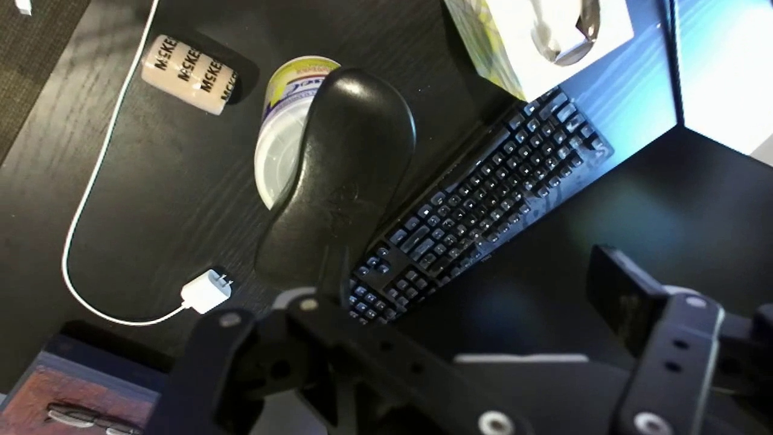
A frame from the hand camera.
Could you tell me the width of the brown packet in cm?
approx. 5.1cm
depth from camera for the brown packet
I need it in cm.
approx. 42.8cm
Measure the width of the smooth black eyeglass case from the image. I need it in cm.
approx. 6.3cm
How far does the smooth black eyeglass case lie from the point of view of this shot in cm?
approx. 28.3cm
